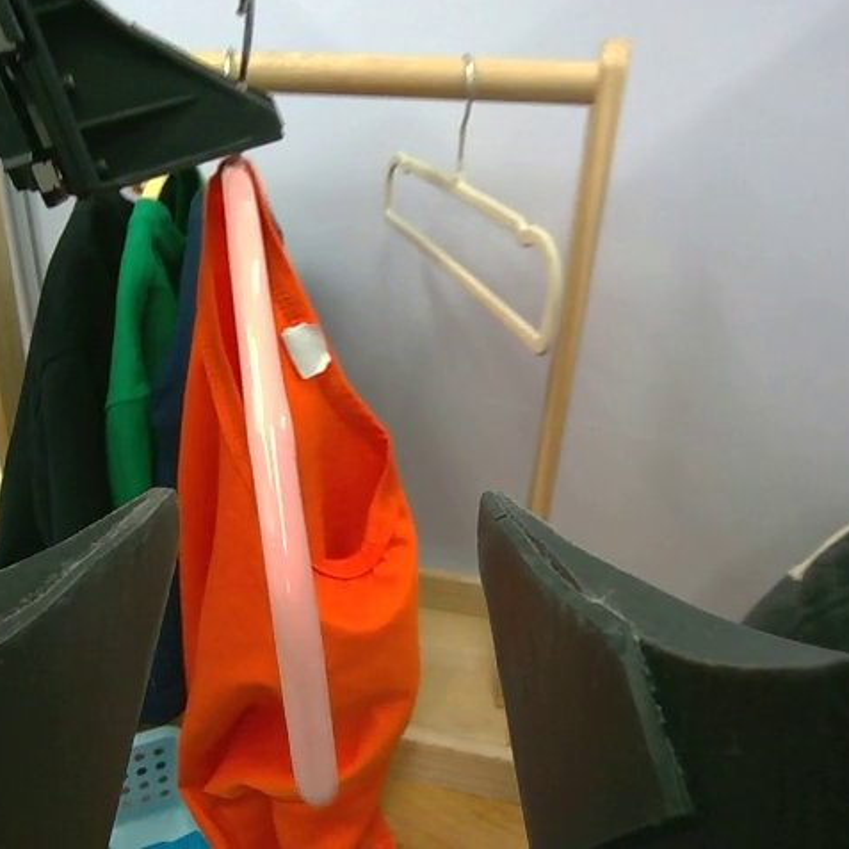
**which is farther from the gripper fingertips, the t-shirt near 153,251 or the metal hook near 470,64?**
The metal hook.

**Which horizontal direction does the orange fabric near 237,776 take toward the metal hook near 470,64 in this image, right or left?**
Right.

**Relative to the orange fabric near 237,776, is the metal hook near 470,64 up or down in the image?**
Up.

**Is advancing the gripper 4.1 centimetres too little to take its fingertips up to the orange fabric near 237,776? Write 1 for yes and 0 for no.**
0

